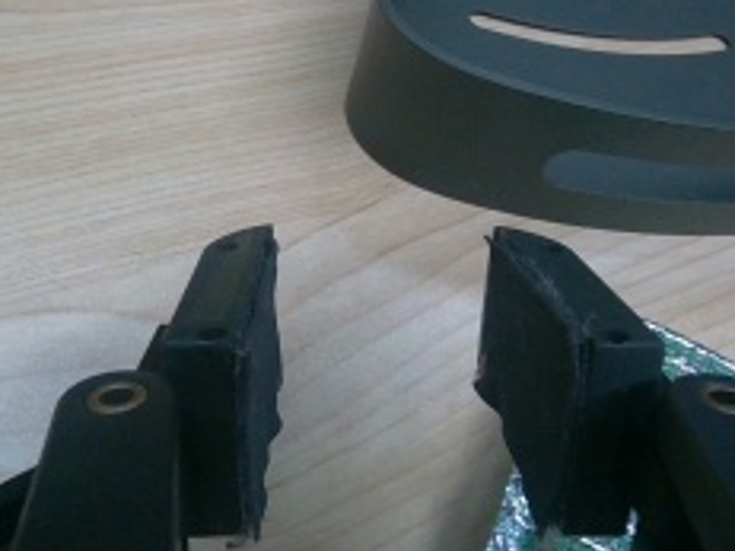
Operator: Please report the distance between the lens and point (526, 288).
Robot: About 9.2 cm.
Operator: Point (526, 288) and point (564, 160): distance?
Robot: approx 9.2 cm
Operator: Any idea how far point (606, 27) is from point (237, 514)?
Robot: Just about 20.2 cm.
